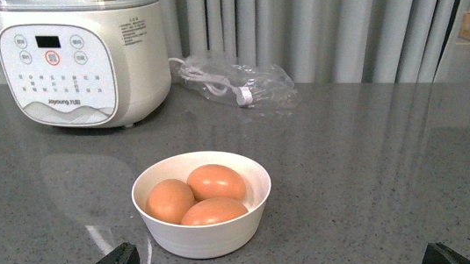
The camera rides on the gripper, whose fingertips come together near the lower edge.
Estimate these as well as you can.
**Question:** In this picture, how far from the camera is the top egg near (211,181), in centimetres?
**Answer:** Close to 31.5 centimetres.

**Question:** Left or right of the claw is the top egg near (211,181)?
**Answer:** Should be left.

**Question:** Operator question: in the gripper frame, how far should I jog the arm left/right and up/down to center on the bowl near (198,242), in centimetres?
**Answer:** Aligning the claw with the bowl near (198,242) in the tool frame takes 4.4 centimetres to the left and 10.7 centimetres down.

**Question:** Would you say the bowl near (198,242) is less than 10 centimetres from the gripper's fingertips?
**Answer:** no

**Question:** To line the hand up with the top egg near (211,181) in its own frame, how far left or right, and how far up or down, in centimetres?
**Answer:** Move 4.0 centimetres to the left and 9.3 centimetres down.

